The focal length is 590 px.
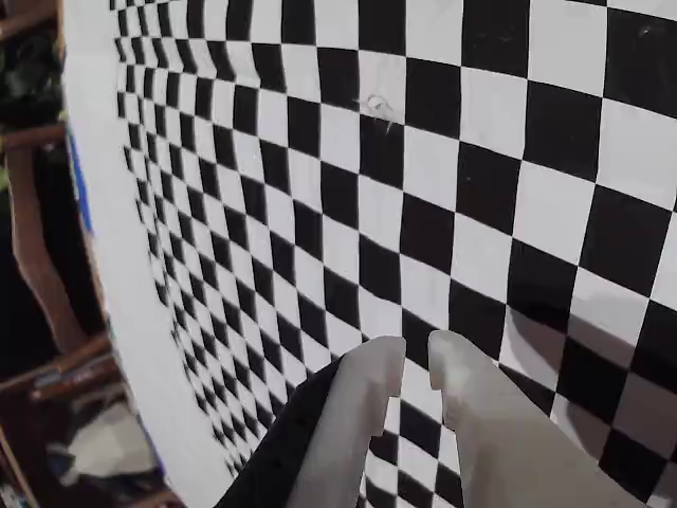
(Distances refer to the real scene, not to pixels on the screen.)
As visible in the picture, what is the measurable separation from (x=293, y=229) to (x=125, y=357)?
503 mm

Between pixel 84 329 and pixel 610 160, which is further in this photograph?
pixel 84 329

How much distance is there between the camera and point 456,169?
0.151 m

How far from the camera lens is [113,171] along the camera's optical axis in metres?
0.414

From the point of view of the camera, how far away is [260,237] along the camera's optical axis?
0.248m

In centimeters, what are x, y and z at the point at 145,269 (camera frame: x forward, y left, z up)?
(42.2, 18.4, -1.5)

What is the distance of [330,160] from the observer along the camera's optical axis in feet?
0.629

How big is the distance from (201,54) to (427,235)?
0.484 feet

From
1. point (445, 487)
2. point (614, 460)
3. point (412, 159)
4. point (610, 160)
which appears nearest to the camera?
point (610, 160)

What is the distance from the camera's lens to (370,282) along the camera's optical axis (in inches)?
7.67

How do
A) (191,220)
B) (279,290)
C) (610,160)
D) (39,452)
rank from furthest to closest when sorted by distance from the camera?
(39,452), (191,220), (279,290), (610,160)

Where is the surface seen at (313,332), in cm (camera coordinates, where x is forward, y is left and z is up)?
(23.8, 2.8, -3.4)

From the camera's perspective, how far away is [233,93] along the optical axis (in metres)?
0.229

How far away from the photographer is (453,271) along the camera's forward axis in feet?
0.536

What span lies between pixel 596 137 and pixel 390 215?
76 mm

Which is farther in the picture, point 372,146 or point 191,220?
point 191,220

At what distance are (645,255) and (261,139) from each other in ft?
0.512

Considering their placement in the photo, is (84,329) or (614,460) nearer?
(614,460)

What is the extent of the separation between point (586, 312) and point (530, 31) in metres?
0.068

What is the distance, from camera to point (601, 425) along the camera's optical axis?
0.138m

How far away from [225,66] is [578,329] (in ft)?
0.580

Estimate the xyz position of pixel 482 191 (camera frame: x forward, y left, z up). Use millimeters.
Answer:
(146, -26, 15)

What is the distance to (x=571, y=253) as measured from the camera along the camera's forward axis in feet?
0.429
